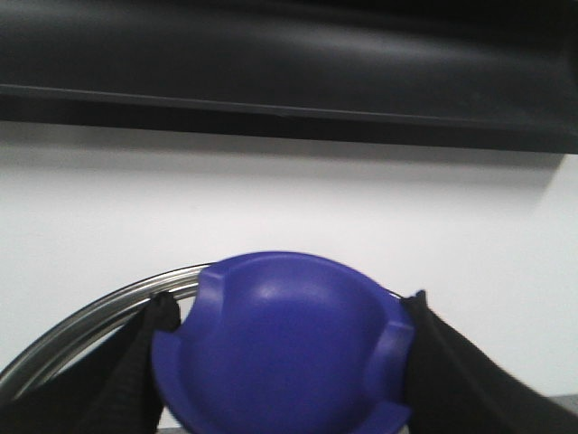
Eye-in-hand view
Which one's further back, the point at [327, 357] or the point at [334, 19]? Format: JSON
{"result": "point at [334, 19]"}

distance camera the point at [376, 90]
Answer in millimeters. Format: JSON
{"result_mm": 342}

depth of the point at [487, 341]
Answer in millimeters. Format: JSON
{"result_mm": 498}

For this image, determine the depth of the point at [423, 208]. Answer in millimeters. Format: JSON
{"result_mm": 435}

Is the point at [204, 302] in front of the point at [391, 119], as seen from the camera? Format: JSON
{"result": true}

